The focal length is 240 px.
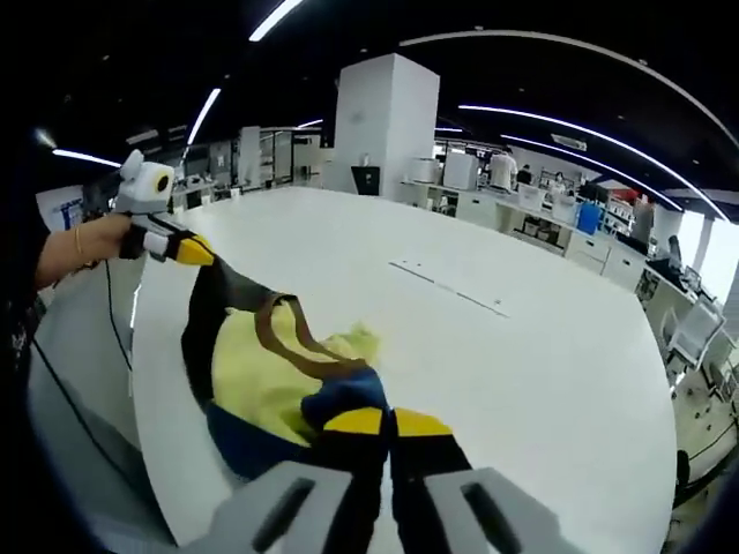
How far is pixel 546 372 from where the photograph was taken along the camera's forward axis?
0.284 metres

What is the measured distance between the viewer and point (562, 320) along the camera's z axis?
396 millimetres

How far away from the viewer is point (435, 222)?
928 millimetres

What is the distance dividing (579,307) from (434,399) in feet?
1.525

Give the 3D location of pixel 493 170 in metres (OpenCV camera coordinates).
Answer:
(1.903, -2.101, 3.438)

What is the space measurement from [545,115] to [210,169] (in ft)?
23.942

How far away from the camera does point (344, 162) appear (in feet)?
9.337

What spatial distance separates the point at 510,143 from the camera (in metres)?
4.925

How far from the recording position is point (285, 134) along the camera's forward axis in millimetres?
5006

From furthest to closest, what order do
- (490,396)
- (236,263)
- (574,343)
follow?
(236,263) → (574,343) → (490,396)

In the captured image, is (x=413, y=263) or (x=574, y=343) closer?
(x=574, y=343)

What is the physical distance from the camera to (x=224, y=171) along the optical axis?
4.519 m

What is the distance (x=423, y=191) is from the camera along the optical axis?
3015 mm

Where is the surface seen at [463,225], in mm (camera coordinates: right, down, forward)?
(335, -279, 930)

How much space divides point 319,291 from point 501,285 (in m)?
0.390

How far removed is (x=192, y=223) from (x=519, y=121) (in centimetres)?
641.2

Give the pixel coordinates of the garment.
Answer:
[268, 369]

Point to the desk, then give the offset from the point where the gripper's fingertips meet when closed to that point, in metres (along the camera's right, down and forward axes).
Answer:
(485,346), offset (0.143, 0.024, 0.205)

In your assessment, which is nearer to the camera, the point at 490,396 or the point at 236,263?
the point at 490,396
